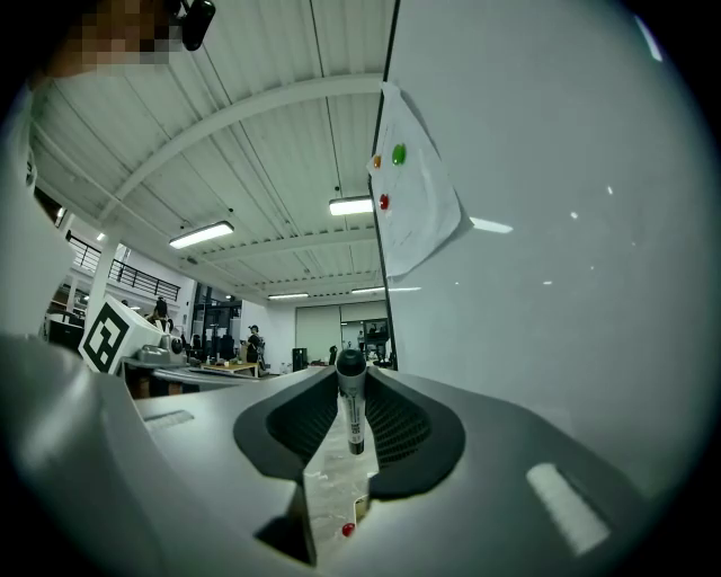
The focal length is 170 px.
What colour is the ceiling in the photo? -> The ceiling is white.
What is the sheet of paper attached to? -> The sheet of paper is on the whiteboard.
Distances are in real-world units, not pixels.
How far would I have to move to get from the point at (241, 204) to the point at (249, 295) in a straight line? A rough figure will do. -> Around 2.9 m, point to point.
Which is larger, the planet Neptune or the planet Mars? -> Neptune is larger than Mars.
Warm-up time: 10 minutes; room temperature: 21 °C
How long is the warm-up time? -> 10 minutes
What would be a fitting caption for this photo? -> A gripper's wide-angle view of a whiteboard and a busy indoor workspace.
